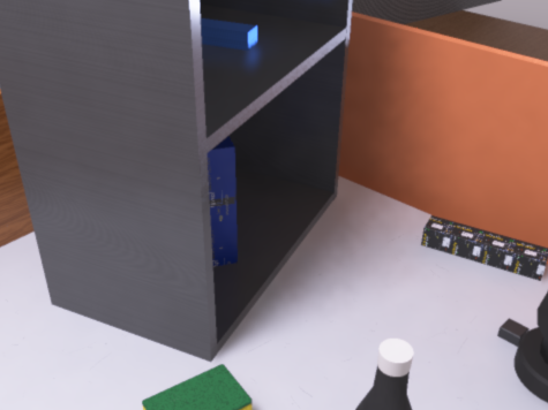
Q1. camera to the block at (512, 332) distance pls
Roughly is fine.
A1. 89 cm

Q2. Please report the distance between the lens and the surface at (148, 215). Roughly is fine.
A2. 78 cm

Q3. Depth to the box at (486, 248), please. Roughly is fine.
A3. 104 cm

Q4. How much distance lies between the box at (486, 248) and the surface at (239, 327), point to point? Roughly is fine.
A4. 42 cm

